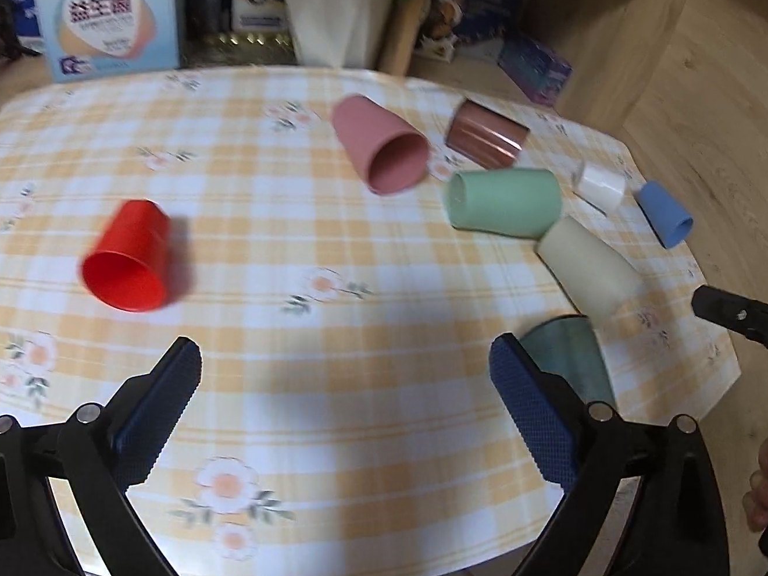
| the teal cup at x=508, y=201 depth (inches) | 12.1 |
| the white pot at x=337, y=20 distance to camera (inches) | 17.2 |
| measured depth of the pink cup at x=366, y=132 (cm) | 32.8 |
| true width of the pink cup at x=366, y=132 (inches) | 2.5 |
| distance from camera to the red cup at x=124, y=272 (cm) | 24.0 |
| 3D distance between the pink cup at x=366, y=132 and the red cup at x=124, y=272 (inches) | 9.6 |
